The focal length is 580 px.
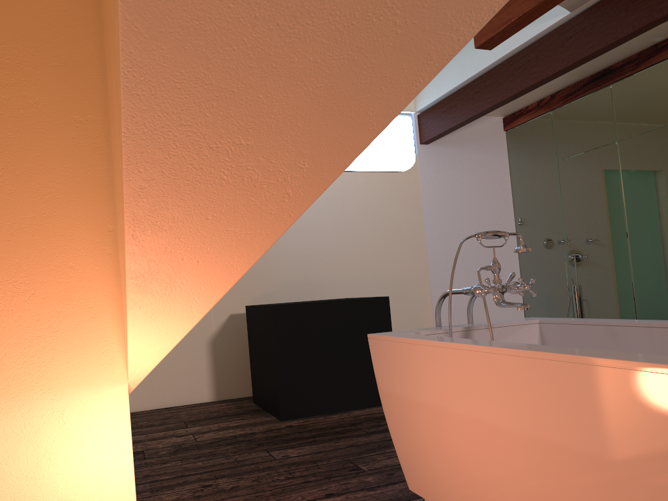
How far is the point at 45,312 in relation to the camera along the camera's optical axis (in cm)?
164

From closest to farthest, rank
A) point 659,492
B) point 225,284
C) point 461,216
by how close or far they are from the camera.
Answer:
point 659,492 < point 225,284 < point 461,216

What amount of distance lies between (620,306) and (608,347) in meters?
3.08

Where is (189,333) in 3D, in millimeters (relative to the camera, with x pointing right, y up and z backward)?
(-1178, -484, -4714)

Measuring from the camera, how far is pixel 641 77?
14.8 ft

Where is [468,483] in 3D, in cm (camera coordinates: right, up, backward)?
(40, -62, -172)

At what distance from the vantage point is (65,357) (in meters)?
1.65

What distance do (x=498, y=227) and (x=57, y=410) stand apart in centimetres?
498

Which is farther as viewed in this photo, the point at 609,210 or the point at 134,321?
the point at 609,210

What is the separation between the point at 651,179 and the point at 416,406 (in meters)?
3.51

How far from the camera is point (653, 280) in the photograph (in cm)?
449

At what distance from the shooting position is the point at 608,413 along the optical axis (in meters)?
1.18

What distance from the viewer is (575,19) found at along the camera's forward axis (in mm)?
3766

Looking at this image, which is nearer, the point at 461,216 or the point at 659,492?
the point at 659,492

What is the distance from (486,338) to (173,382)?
3.10 metres

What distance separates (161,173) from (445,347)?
1052 mm

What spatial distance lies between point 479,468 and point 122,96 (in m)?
1.35

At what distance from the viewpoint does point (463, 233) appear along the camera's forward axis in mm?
5724

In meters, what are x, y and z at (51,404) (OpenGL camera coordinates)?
(-0.80, -0.37, -1.64)

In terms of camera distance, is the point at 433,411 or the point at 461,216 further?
the point at 461,216

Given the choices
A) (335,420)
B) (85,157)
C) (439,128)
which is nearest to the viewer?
(85,157)

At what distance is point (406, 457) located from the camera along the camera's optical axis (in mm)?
2090

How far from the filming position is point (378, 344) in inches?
85.5
